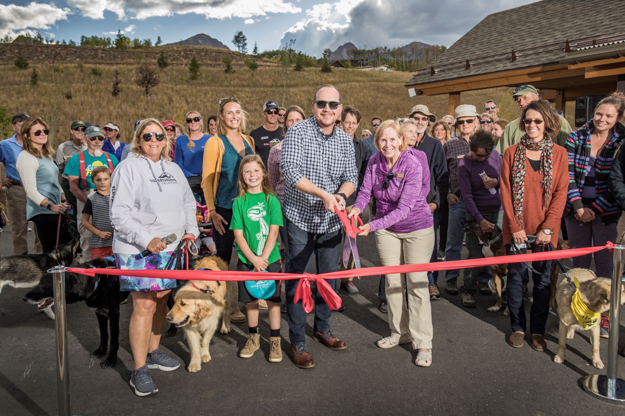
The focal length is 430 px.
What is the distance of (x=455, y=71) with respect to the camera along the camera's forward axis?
51.5 ft

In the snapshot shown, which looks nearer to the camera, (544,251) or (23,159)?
(544,251)

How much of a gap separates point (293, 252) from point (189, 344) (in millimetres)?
1204

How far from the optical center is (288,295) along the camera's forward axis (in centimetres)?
385

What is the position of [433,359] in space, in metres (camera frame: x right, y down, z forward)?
(1.07, 1.34, 3.81)

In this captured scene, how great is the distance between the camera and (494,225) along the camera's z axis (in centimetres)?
509

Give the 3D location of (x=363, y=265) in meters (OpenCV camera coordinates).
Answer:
(0.80, 0.91, 6.81)

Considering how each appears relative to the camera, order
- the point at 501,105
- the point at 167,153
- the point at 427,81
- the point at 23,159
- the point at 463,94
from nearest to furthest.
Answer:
the point at 167,153 < the point at 23,159 < the point at 427,81 < the point at 501,105 < the point at 463,94

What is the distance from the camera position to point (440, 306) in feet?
16.7

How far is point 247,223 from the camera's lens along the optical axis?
152 inches

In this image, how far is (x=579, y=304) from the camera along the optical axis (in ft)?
11.5

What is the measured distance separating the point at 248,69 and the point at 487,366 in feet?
187

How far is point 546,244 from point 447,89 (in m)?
13.1

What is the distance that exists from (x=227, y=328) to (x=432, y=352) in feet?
6.82

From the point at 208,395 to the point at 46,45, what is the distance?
7032cm

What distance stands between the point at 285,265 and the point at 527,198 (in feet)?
7.64

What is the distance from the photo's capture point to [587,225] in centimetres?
428

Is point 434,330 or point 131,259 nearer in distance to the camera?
point 131,259

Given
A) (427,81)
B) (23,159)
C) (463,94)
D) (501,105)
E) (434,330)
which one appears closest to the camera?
(434,330)

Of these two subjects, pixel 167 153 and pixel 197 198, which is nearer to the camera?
pixel 167 153

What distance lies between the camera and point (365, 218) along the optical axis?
34.7 ft

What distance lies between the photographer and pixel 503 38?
17.0 m

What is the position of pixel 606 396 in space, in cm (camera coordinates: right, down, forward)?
(212, 136, 312)
